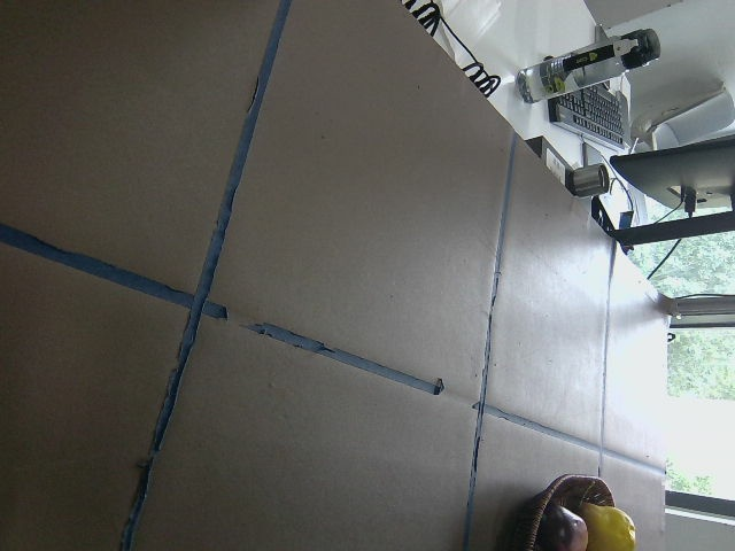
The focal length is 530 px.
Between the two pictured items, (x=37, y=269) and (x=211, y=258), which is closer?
(x=37, y=269)

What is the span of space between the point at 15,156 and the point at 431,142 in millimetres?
421

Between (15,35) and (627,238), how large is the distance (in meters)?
1.168

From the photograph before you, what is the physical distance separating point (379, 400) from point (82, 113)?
1.119ft

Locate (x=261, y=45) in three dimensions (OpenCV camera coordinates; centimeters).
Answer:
(-8.8, -19.3, 44.2)

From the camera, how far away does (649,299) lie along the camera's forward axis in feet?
3.920

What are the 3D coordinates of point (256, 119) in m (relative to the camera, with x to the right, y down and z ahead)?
(-0.090, -0.128, 0.432)

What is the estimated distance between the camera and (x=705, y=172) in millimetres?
978

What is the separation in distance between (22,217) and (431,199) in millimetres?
405

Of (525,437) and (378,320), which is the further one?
(525,437)

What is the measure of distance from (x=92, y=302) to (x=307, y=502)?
234 millimetres

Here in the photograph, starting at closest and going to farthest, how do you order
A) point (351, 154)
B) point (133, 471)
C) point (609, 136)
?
point (133, 471) < point (351, 154) < point (609, 136)

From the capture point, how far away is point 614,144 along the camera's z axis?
4.506ft

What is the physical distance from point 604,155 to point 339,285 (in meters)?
1.116

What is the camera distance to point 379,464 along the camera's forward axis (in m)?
0.504

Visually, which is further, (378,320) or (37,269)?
(378,320)

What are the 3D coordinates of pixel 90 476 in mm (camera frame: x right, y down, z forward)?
(-166, 119, 318)

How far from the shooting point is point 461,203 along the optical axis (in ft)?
2.128

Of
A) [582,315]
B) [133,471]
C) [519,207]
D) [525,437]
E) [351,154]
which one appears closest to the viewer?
[133,471]

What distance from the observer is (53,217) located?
316mm

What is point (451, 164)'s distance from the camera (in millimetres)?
641

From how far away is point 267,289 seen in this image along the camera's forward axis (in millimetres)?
426

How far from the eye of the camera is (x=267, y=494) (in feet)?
1.344
